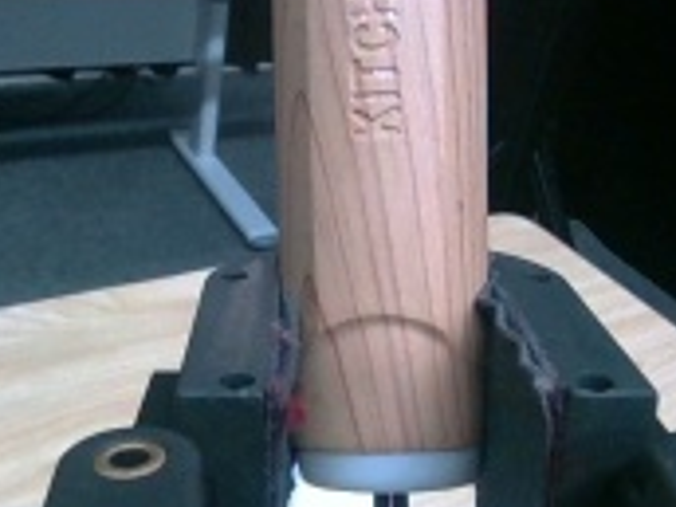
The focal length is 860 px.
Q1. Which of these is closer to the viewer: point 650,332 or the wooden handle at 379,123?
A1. wooden handle at 379,123

